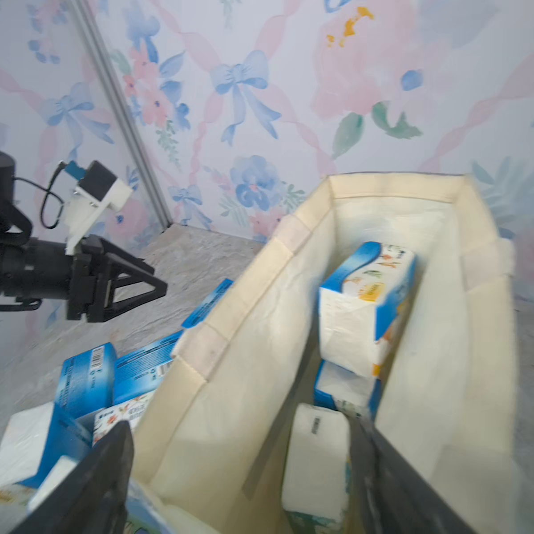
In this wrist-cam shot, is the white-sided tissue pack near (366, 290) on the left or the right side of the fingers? Right.
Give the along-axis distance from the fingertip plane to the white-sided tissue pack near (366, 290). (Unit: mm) 200 mm.
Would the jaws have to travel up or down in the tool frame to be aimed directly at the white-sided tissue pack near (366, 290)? Down.
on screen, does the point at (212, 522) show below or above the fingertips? Below.
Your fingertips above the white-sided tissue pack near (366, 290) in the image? No.
